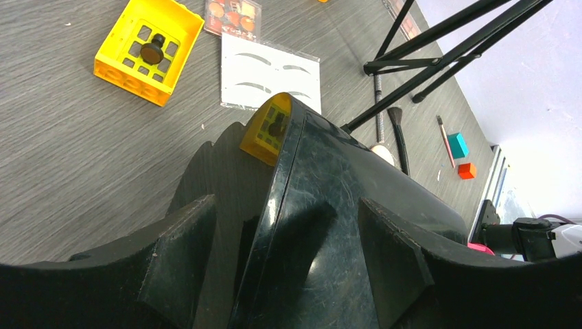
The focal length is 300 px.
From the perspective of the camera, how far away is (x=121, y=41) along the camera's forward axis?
0.28 m

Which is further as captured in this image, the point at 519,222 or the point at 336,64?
the point at 519,222

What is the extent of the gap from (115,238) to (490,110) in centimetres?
86.7

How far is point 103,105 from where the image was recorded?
26.7cm

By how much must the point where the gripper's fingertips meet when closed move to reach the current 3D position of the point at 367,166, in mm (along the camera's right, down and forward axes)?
(47, -18, 23)

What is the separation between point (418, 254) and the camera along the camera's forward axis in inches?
3.12

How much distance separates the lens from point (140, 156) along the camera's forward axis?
27.8cm

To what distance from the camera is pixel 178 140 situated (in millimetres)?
302

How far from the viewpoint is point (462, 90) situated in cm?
76.3

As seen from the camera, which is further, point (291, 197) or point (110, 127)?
point (110, 127)

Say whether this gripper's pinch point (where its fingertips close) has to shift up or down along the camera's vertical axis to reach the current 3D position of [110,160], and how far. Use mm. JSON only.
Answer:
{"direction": "up", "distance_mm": 23}

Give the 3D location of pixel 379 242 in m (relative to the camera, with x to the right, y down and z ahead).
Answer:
(0.034, 0.029, 0.111)

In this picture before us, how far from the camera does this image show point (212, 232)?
0.14m

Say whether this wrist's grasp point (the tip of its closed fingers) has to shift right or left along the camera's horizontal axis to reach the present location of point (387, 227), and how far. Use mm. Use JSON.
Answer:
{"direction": "right", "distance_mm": 36}

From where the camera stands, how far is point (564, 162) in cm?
75.2

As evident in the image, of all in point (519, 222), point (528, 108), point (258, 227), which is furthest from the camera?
point (528, 108)

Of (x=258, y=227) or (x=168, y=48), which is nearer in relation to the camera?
(x=258, y=227)

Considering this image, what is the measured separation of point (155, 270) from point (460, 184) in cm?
69.8

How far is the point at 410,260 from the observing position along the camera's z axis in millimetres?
84

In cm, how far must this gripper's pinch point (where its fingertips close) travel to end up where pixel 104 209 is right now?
19.0

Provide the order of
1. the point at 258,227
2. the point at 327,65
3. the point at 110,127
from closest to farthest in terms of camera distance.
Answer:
the point at 258,227, the point at 110,127, the point at 327,65

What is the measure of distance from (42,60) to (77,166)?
0.09 meters

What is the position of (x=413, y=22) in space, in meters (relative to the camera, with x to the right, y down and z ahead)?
(0.271, -0.319, 0.649)

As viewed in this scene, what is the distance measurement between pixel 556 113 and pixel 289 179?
2.786 ft

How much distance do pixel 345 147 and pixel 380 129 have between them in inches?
14.26

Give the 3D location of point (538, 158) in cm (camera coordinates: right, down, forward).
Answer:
(66.0, -2.1, 78.2)

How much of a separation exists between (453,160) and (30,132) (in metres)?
0.70
